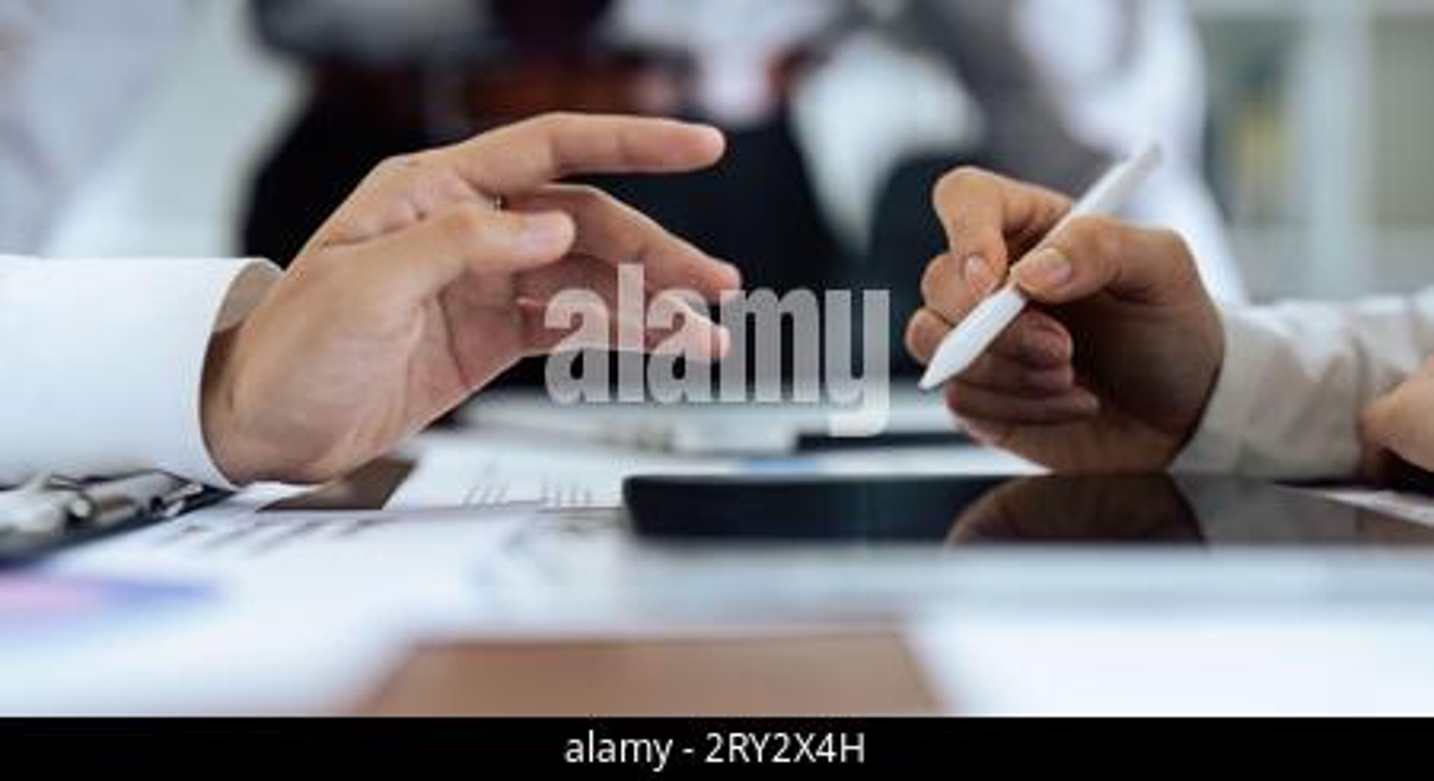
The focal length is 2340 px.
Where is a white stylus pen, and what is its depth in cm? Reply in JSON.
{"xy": [1011, 294], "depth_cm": 87.4}
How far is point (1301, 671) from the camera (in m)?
0.647
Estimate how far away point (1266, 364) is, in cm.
101.1
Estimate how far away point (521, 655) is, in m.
0.653
